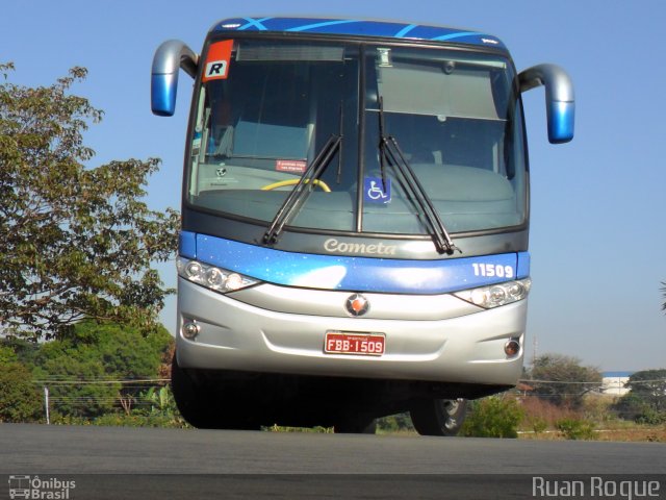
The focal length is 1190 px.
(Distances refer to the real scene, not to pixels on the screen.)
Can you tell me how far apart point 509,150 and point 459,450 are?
348 centimetres

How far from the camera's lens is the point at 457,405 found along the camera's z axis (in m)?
11.5

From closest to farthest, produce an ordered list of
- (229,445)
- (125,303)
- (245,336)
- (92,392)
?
(229,445)
(245,336)
(125,303)
(92,392)

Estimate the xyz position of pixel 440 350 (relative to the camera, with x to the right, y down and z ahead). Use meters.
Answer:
(0.74, 0.69, 8.14)

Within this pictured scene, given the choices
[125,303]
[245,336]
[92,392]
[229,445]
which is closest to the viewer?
[229,445]

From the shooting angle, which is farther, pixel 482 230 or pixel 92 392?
pixel 92 392

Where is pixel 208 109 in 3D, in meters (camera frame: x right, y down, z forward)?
(-0.91, -1.03, 8.72)

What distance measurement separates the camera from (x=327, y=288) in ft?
26.4

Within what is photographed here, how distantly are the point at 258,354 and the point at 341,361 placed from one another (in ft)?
1.86

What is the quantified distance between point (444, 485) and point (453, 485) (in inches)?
1.1

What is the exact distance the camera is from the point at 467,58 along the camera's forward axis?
8992 mm

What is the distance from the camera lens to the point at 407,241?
325 inches

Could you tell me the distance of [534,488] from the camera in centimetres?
373

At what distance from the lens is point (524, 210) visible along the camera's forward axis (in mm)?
8695

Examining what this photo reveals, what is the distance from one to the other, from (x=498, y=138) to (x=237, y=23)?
2.16 metres

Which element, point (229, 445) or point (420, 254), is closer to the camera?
point (229, 445)

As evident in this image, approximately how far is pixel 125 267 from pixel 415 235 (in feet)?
56.5

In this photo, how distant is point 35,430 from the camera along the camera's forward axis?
6988 mm

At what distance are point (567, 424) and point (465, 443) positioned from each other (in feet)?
105

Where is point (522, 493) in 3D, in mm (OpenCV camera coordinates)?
(574, 735, 3584)

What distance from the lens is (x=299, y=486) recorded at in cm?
363

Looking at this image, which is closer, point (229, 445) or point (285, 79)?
point (229, 445)

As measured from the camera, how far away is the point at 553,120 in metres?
8.76
